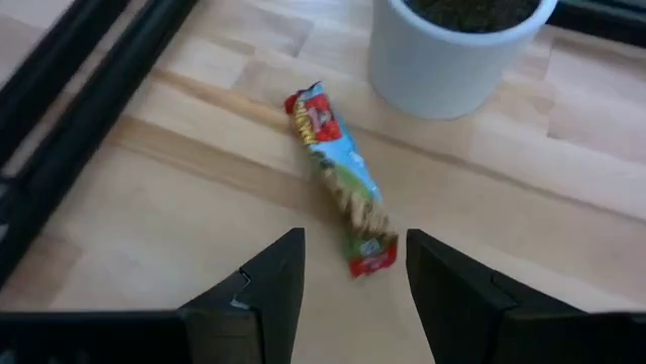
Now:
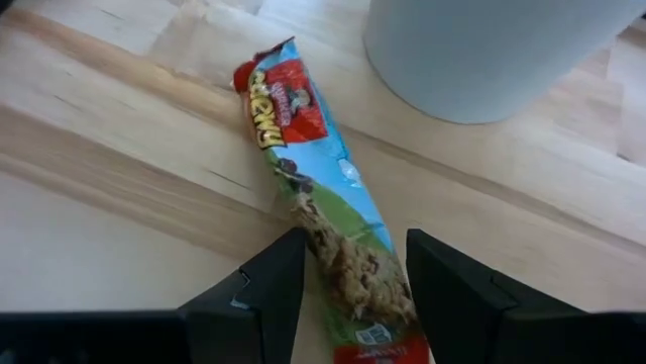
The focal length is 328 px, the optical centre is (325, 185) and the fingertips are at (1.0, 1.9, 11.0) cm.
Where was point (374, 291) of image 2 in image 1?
[369, 221]
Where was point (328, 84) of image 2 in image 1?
[344, 102]
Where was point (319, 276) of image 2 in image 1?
[339, 215]
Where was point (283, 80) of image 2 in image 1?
[315, 106]
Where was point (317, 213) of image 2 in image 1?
[337, 180]
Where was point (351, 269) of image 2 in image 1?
[357, 210]
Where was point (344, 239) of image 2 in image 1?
[353, 193]
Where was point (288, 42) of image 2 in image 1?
[317, 84]
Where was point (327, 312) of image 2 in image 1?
[345, 238]
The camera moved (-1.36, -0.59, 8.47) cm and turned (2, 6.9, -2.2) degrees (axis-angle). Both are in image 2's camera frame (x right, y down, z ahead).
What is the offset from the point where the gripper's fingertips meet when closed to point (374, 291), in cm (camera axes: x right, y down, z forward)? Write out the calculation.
Same point in image 1: (369, 221)
Lens distortion: small
Without the rotation = (369, 221) rotated by (-2, -6.9, 2.2) degrees = (328, 233)
Shift in y = 233 - 291 = -58 px
Pixels from centre = 233 - 185 = 48 px
Depth = (focal length * move down - pixels from centre * move ahead) / shift = (328 * (-0.59) - 48 * 8.47) / (-58) = (-193.52 - 406.56) / (-58) = -600.08 / (-58) = 10.3 cm
Right of the camera = (x - centre x) * depth / focal length = (374 - 325) * 10.3 / 328 = 1.5 cm
Down from the camera = (y - centre y) * depth / focal length = (291 - 185) * 10.3 / 328 = 3.3 cm
Offset = (right, down, depth) - fingertips = (1.5, 3.3, 10.3) - (1.0, 1.9, 11.0) = (0.5, 1.4, -0.7) cm
Is that point where the fingertips would close? maybe
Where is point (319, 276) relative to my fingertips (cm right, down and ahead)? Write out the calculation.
Same point in image 1: (339, 215)
Lens distortion: small
Without the rotation = (339, 215) rotated by (-2, -6.9, 2.2) degrees = (298, 226)
Shift in y = 226 - 276 = -50 px
Pixels from centre = 226 - 185 = 41 px
Depth = (focal length * move down - pixels from centre * move ahead) / shift = (328 * (-0.59) - 41 * 8.47) / (-50) = (-193.52 - 347.27) / (-50) = -540.79 / (-50) = 10.8 cm
Right of the camera = (x - centre x) * depth / focal length = (319 - 325) * 10.8 / 328 = -0.2 cm
Down from the camera = (y - centre y) * depth / focal length = (276 - 185) * 10.8 / 328 = 3.0 cm
Offset = (right, down, depth) - fingertips = (-0.2, 3.0, 10.8) - (1.0, 1.9, 11.0) = (-1.2, 1.1, -0.2) cm
Is that point where the fingertips would close? yes
